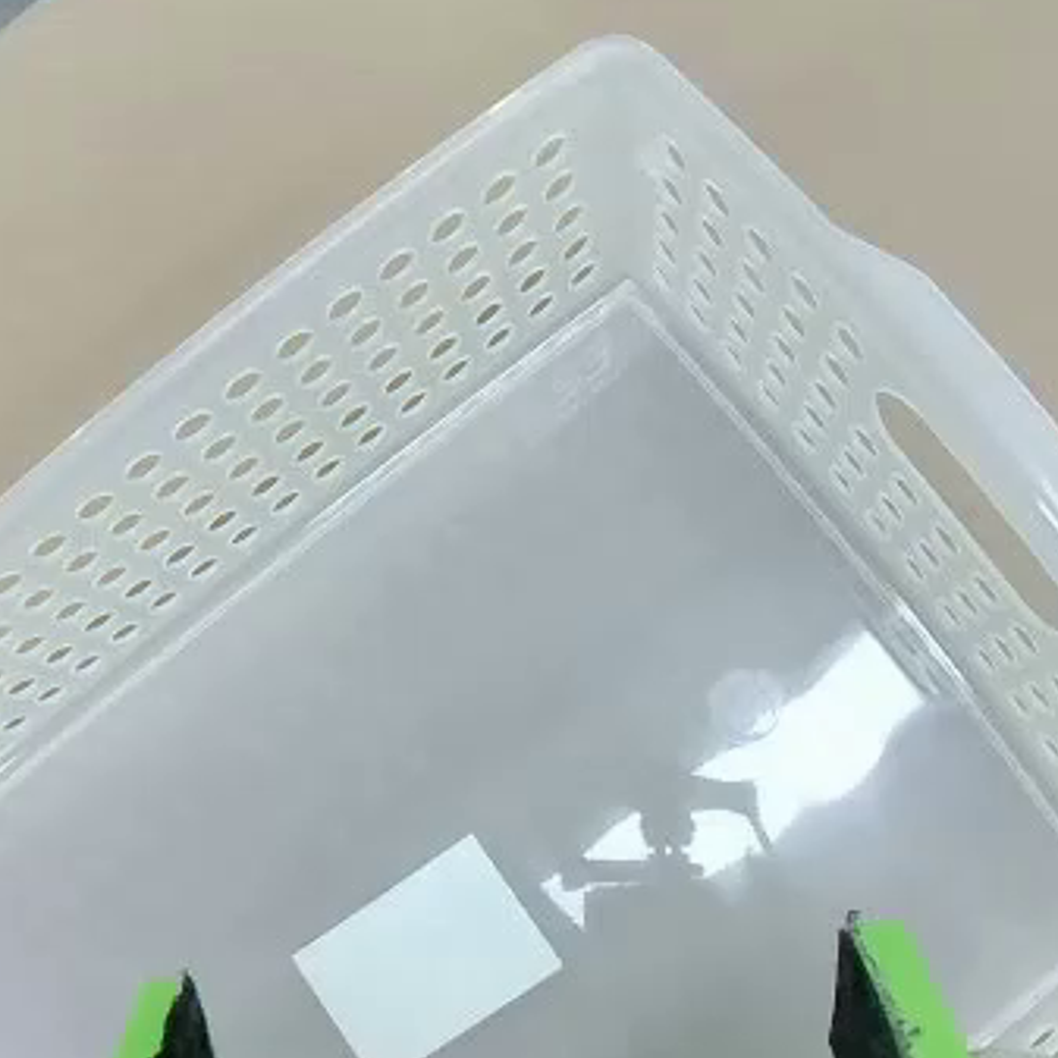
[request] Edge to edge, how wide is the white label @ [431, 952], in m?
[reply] 0.05 m
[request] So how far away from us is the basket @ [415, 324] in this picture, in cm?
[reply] 24 cm
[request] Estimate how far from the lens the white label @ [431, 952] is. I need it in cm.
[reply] 25 cm
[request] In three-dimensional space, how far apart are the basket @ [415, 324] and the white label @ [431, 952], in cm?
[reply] 14 cm
